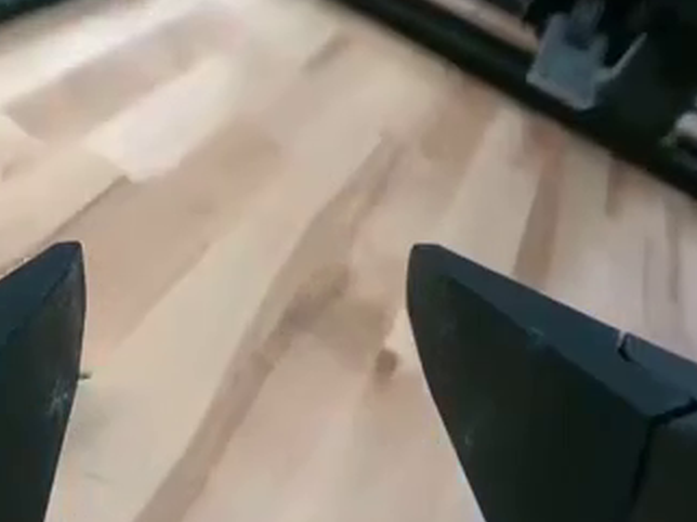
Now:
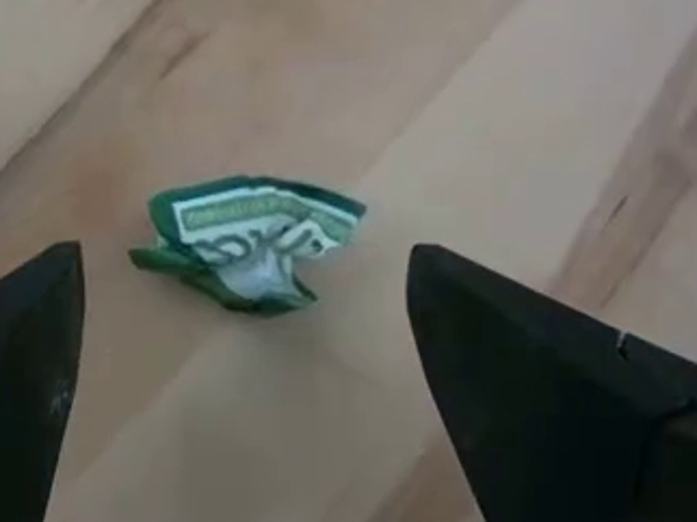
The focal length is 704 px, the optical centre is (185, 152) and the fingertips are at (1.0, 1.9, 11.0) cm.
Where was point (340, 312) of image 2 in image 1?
[82, 448]
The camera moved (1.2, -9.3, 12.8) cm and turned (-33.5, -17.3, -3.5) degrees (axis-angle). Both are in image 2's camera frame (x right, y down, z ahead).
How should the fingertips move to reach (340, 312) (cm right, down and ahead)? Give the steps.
In image 1: (82, 448)
Lens distortion: small
Without the rotation = (82, 448) rotated by (33.5, 17.3, 3.5) degrees = (298, 16)
Disparity in y = 16 - 312 = -296 px
Pixels from centre = 16 - 152 = -136 px
Depth = (focal length · move down - pixels from centre · move ahead) / disparity = (704 · (-9.3) - (-136) · 12.8) / (-296) = (-6547.2 - (-1740.8)) / (-296) = -4806.4 / (-296) = 16.2 cm
Right of the camera = (x - centre x) · depth / focal length = (340 - 185) · 16.2 / 704 = 3.6 cm
Down from the camera = (y - centre y) · depth / focal length = (312 - 152) · 16.2 / 704 = 3.7 cm
From the fingertips = (right, down, depth) - fingertips = (3.6, 3.7, 16.2) - (1.0, 1.9, 11.0) = (2.6, 1.8, 5.2) cm
Is that point where the fingertips would close? no
